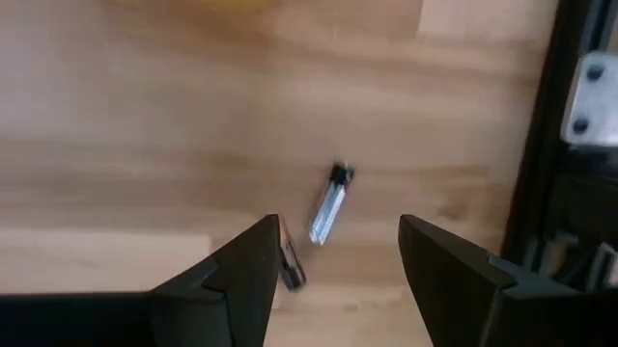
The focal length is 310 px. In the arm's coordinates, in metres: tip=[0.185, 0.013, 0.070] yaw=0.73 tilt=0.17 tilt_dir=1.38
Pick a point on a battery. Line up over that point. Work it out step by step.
Battery: at (328, 206)
Where the gripper would land: (314, 168)
Gap right in the picture ~ 0.010 m
Gap up in the picture ~ -0.025 m
Picture right, in the arm's axes = (cos(yaw), sin(yaw)) = (cos(0.73), sin(0.73)) = (0.745, 0.667)
Picture up, in the arm's axes = (-sin(yaw), cos(yaw)) = (-0.667, 0.745)
Move = gap right * picture right + gap up * picture up = 0.010 * (0.745, 0.667) + (-0.025) * (-0.667, 0.745) = (0.024, -0.012) m
Goal = tip + move = (0.185, 0.013) + (0.024, -0.012) = (0.209, 0.001) m
Distance to move = sqrt(0.024**2 + (-0.012)**2) = 0.027 m
Lined up to begin with (within 0.02 m)? 0.027 >= 0.02, so no
